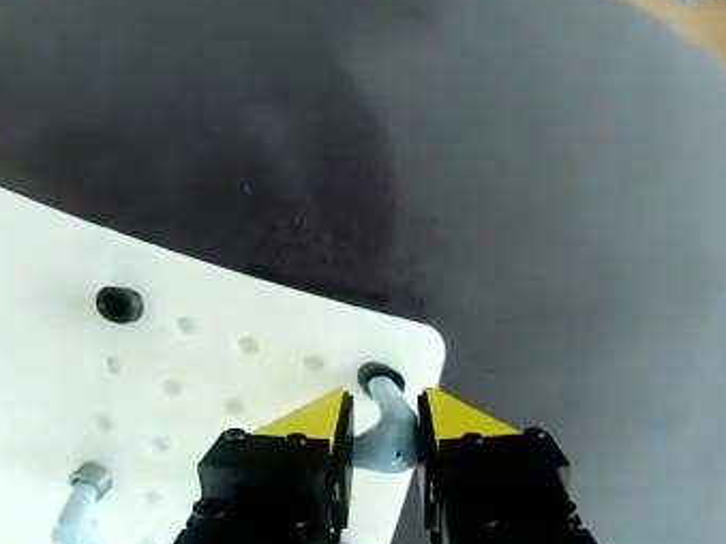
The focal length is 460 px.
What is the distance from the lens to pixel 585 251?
159 millimetres

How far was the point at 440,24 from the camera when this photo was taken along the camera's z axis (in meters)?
0.154

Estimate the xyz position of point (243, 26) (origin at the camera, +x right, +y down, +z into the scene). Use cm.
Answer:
(-4.5, -8.6, 14.2)

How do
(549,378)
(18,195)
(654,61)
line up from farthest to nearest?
(654,61) → (549,378) → (18,195)

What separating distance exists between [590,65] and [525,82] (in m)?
0.039

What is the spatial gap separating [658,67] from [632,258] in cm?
10.4

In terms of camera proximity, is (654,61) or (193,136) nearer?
(193,136)

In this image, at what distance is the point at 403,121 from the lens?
5.88 inches

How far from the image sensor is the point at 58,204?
128 mm

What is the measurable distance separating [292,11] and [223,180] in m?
0.068

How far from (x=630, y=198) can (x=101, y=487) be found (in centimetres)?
22.4

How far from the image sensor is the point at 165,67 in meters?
0.136

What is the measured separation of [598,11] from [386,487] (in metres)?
0.224

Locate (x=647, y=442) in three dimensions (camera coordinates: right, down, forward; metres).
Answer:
(0.123, 0.079, 0.162)

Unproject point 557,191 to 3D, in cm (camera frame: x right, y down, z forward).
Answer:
(7.3, -3.0, 15.8)

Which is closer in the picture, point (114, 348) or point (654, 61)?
point (114, 348)

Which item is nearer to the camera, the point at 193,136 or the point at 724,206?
the point at 193,136

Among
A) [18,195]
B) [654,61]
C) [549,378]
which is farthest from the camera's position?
[654,61]

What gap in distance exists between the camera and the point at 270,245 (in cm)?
14.0

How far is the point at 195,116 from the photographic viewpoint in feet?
0.451

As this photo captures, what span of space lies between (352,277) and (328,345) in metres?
0.023

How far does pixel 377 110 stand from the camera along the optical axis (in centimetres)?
14.8

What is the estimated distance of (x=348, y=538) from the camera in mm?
133
